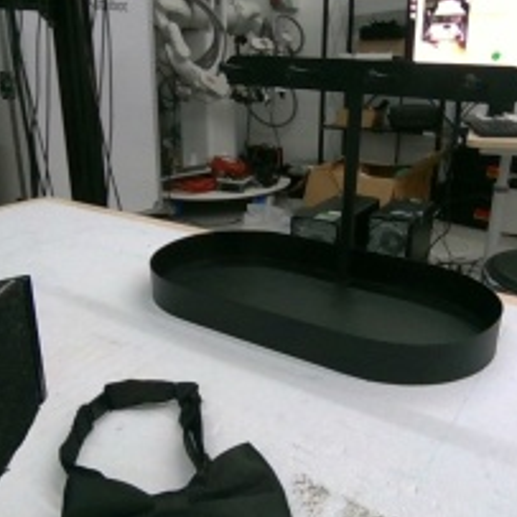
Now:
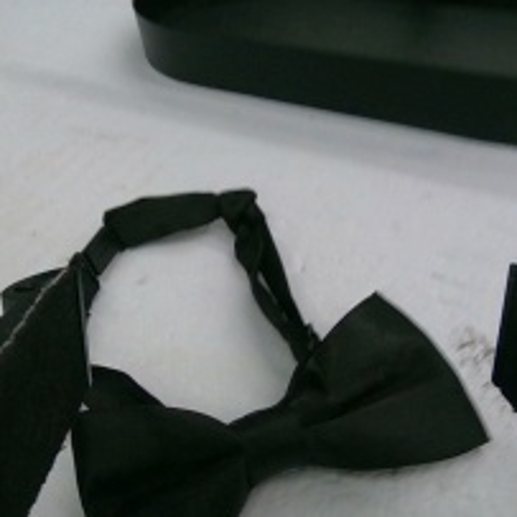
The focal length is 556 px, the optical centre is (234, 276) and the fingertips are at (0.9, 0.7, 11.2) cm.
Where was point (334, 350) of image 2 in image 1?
[216, 466]
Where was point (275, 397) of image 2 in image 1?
[179, 488]
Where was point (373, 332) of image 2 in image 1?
[240, 460]
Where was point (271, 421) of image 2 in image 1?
[173, 497]
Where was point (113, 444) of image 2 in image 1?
[83, 494]
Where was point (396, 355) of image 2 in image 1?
[250, 473]
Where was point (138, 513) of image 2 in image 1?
out of view
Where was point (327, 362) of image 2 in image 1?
[210, 472]
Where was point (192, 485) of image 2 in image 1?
out of view
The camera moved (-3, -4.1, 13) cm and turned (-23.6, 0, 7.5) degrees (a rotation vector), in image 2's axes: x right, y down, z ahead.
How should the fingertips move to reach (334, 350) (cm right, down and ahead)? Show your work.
In image 1: (216, 466)
Lens distortion: small
With the camera's turn undone = (216, 466) rotated by (23.6, 0, -7.5) degrees = (226, 231)
Parallax in y = 231 − 350 = -119 px
Pixels from centre = 231 − 276 = -45 px
Depth = (focal length × move down − pixels from centre × move ahead) ÷ parallax = (556 × (-4.1) − (-45) × 13) ÷ (-119) = (-2279.6 − (-585)) ÷ (-119) = -1694.6 ÷ (-119) = 14.2 cm
Right of the camera = (x − centre x) × depth ÷ focal length = (334 − 234) × 14.2 ÷ 556 = 2.6 cm
Down from the camera = (y − centre y) × depth ÷ focal length = (350 − 276) × 14.2 ÷ 556 = 1.9 cm
From the fingertips = (right, down, depth) − fingertips = (2.6, 1.9, 14.2) − (0.9, 0.7, 11.2) = (1.7, 1.2, 3.0) cm
If I closed now, would that point be between the fingertips? no
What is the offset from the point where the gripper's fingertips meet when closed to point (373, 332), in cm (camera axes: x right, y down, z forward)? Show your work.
In image 1: (240, 460)
Lens distortion: small
With the camera's turn undone = (240, 460) rotated by (23.6, 0, -7.5) degrees = (248, 223)
Parallax in x = 248 − 373 = -125 px
Pixels from centre = 248 − 234 = 14 px
Depth = (focal length × move right − pixels from centre × move ahead) ÷ parallax = (556 × (-3) − 14 × 13) ÷ (-125) = (-1668 − 182) ÷ (-125) = -1850 ÷ (-125) = 14.8 cm
Right of the camera = (x − centre x) × depth ÷ focal length = (373 − 234) × 14.8 ÷ 556 = 3.7 cm
Down from the camera = (y − centre y) × depth ÷ focal length = (332 − 276) × 14.8 ÷ 556 = 1.5 cm
From the fingertips = (right, down, depth) − fingertips = (3.7, 1.5, 14.8) − (0.9, 0.7, 11.2) = (2.8, 0.8, 3.6) cm
If I closed now, would that point be between the fingertips? no
